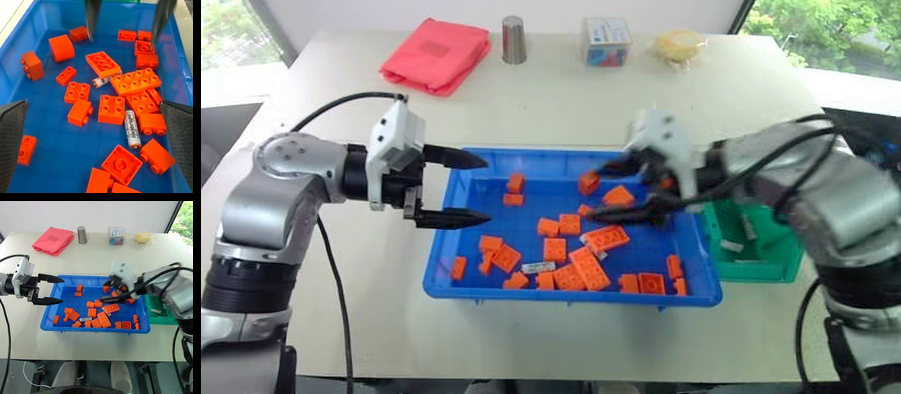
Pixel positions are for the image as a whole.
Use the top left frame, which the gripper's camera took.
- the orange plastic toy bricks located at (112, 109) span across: 0.029 meters
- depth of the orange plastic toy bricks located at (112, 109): 0.227 meters
